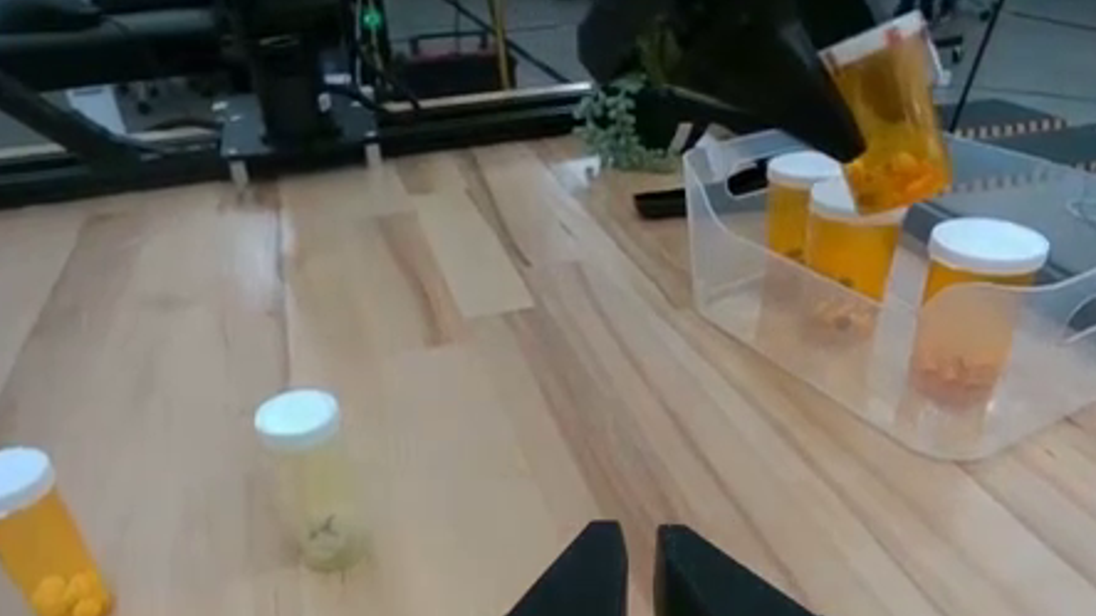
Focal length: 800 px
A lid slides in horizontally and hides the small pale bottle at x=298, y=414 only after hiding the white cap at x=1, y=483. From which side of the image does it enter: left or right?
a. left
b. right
a. left
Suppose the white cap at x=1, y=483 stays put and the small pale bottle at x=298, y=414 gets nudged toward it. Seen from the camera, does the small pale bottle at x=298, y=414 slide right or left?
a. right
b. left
b. left
